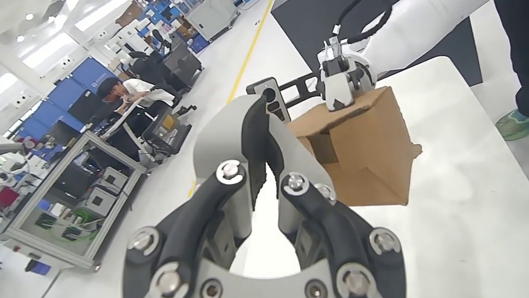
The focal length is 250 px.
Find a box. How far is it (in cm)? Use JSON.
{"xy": [363, 144], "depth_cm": 17.4}
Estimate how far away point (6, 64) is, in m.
4.954
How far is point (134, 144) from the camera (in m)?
3.092
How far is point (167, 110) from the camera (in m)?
3.095
